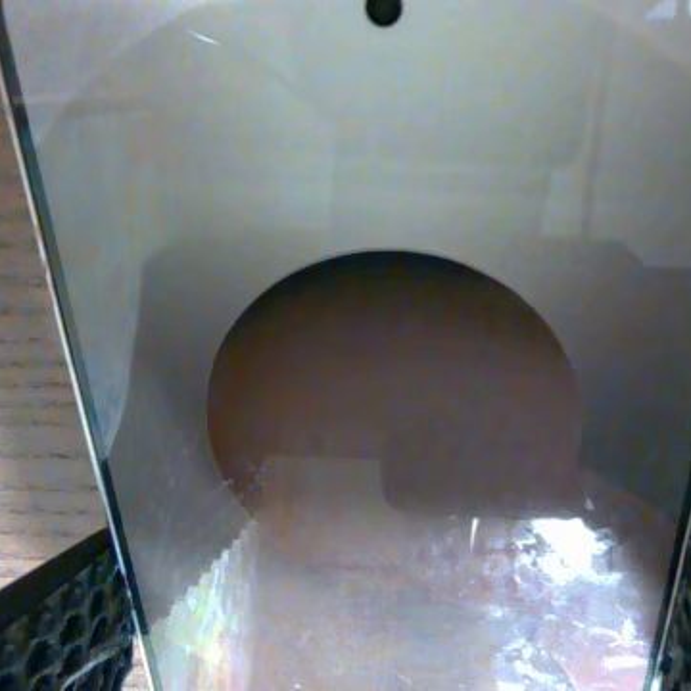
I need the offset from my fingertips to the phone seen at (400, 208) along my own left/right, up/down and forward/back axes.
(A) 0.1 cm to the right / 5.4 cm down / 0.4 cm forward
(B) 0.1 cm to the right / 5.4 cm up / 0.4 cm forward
B
